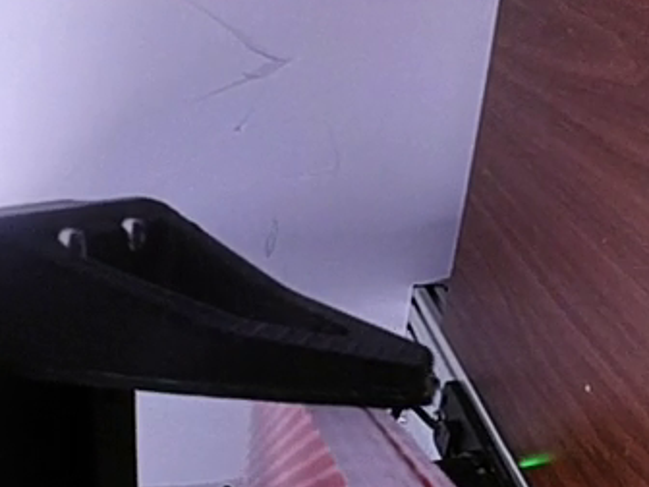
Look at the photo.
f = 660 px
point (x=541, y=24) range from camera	37.4cm
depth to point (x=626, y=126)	29.8cm
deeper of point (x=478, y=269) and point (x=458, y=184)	Point (x=458, y=184)
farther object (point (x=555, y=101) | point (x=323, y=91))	Point (x=323, y=91)
